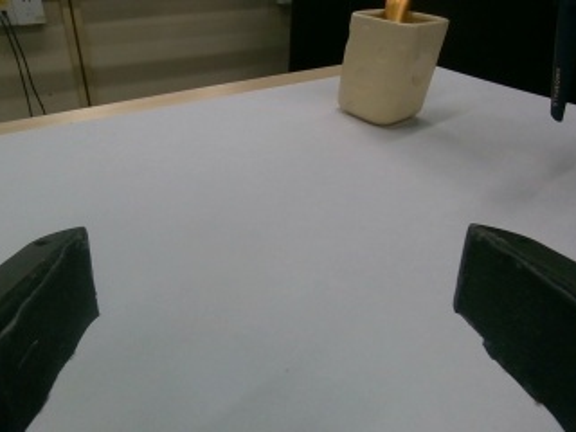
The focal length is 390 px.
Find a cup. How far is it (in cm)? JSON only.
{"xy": [393, 49], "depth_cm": 39.4}
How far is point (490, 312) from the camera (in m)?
0.082
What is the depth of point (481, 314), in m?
0.085
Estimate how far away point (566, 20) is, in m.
0.280
